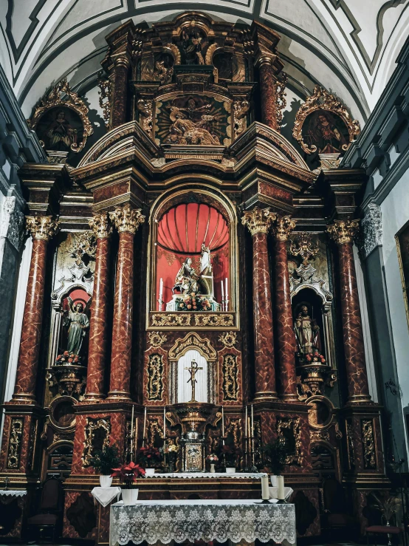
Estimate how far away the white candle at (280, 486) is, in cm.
682.0
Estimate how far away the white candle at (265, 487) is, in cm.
676.2
